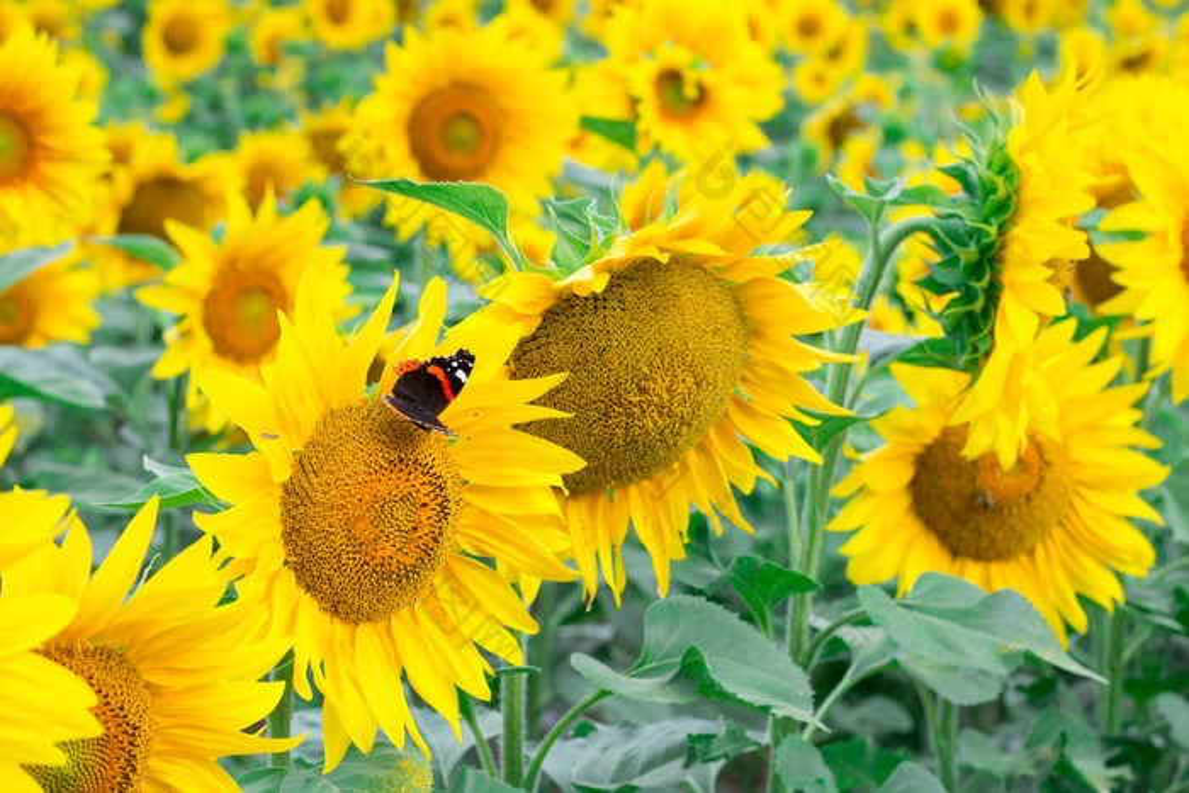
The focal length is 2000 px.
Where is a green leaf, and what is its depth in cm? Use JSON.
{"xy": [707, 663], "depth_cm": 106.1}
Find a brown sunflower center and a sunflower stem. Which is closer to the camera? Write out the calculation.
Brown sunflower center: pixel (637, 369), depth ~ 103.4 cm
Sunflower stem: pixel (839, 398), depth ~ 122.8 cm
Depths: 103.4 < 122.8
Answer: brown sunflower center
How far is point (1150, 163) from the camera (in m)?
1.352
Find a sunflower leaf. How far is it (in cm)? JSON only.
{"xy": [963, 634], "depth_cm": 116.3}
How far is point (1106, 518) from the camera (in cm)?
138.9
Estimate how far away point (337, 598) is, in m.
0.974
